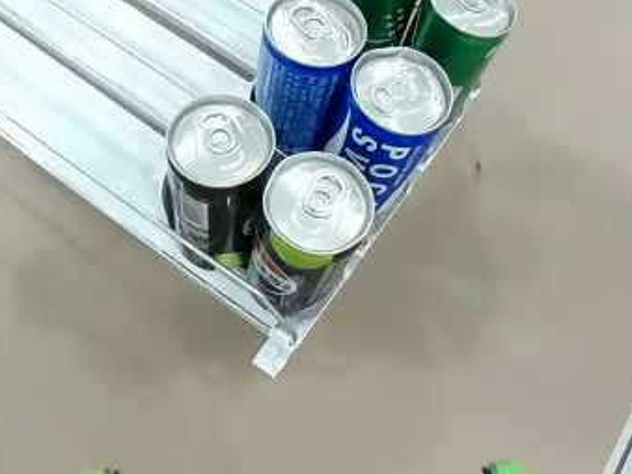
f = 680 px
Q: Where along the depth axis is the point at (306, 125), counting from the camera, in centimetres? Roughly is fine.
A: approx. 36 centimetres
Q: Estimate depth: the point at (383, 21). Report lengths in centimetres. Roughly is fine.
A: approx. 37 centimetres
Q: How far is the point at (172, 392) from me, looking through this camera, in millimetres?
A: approx. 387 millimetres
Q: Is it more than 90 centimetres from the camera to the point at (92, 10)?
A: no
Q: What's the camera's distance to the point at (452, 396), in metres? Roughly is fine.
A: approx. 0.41 metres
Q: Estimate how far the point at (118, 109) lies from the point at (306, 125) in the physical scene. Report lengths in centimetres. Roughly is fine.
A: approx. 15 centimetres
